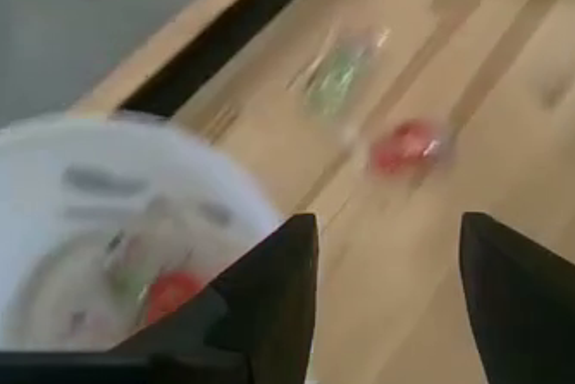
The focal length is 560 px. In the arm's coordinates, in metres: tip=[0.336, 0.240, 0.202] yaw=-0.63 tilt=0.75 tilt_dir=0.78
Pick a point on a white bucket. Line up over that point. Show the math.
White bucket: pixel (43, 185)
Spot straight below the gripper: (306, 325)
Offset right in the picture ≈ -0.115 m
Offset up in the picture ≈ 0.046 m
Picture right, in the arm's axes = (cos(yaw), sin(yaw)) = (cos(-0.63), sin(-0.63)) = (0.808, -0.589)
Picture up, in the arm's axes = (-sin(yaw), cos(yaw)) = (0.589, 0.808)
Move = offset right × picture right + offset up × picture up = -0.115 × (0.808, -0.589) + 0.046 × (0.589, 0.808) = (-0.066, 0.105) m
Goal = tip + move = (0.336, 0.240) + (-0.066, 0.105) = (0.270, 0.345) m
Length of the move = √((-0.066)² + 0.105²) = 0.124 m
Lined up before the move (within 0.02 m)? 0.124 ≥ 0.02, so no
